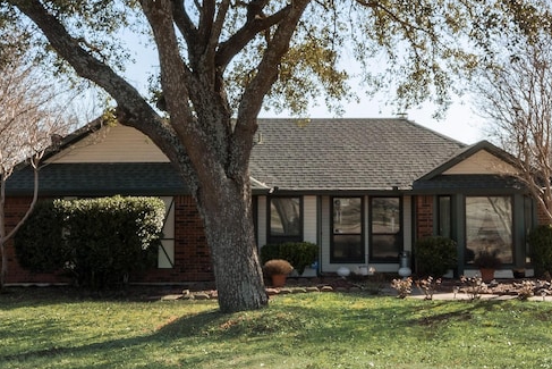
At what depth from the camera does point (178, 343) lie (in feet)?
31.1

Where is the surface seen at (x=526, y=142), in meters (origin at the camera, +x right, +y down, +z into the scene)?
(5.77, -0.97, 16.40)

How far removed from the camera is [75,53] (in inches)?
422

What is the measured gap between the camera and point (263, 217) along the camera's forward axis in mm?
18619

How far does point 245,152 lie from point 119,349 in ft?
12.5

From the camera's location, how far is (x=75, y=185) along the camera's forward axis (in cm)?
1743

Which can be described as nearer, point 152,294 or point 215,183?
point 215,183

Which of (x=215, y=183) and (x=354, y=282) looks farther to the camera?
(x=354, y=282)

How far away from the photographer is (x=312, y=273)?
60.8ft

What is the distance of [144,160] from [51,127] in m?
2.46

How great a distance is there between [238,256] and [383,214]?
8958mm

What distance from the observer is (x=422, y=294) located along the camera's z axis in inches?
587

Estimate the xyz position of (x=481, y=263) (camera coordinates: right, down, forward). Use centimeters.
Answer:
(520, 201, 1801)

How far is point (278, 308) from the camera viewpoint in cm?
1146

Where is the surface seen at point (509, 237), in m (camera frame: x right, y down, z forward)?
(5.98, 1.37, 18.22)

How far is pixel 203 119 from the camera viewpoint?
37.5 feet

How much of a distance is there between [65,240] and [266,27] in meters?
6.68

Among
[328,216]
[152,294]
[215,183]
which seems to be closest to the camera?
[215,183]

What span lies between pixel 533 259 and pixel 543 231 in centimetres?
80

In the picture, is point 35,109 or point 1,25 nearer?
point 1,25

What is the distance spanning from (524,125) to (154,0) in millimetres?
9636

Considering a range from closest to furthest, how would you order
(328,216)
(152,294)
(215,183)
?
(215,183) < (152,294) < (328,216)

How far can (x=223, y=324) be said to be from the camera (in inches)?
408
